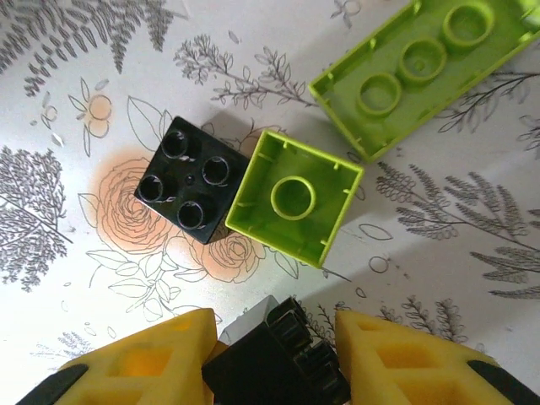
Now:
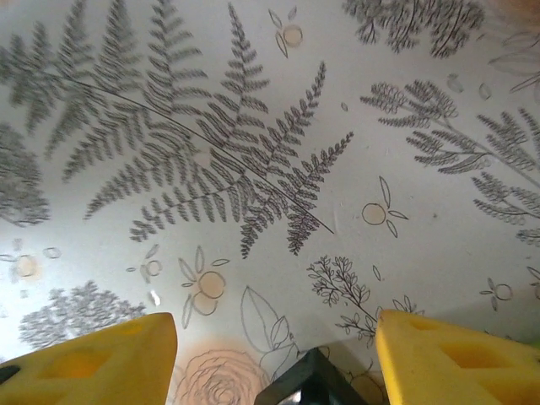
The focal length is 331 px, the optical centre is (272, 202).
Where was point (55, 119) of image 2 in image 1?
out of view
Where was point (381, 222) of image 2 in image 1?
out of view
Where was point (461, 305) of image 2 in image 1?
[318, 35]
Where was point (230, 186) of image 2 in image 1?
[92, 14]
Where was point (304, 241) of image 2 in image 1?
[164, 36]
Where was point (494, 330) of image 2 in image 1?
[355, 46]
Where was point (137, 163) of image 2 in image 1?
[14, 28]
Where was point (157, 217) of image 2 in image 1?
[42, 68]
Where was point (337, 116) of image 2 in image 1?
out of view
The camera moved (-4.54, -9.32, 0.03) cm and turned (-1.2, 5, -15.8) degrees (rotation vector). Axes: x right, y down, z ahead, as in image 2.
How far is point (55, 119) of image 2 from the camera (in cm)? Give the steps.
Same point in image 1: out of view, so can't triangulate
Estimated depth ≈ 13.6 cm
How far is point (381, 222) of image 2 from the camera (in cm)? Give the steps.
Same point in image 1: out of view, so can't triangulate
Estimated depth ≈ 12.0 cm
